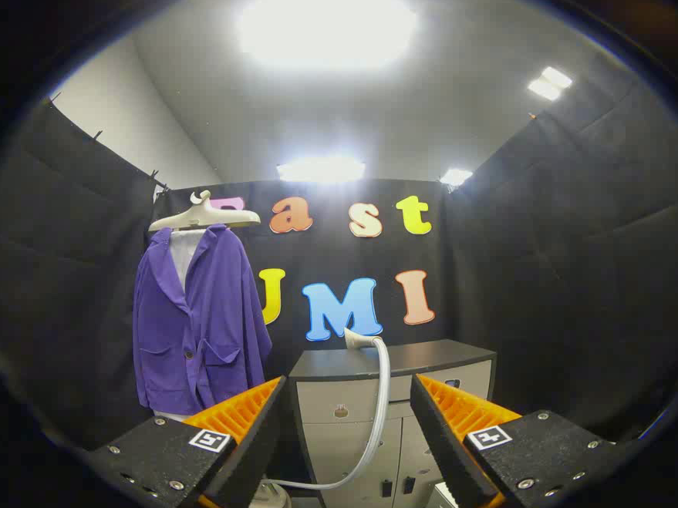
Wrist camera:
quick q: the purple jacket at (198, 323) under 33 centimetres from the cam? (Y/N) N
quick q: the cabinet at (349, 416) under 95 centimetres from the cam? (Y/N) Y
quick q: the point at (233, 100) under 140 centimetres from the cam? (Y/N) N
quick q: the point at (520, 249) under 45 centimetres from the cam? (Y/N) N
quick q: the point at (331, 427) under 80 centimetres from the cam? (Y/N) Y
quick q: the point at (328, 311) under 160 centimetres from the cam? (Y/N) Y
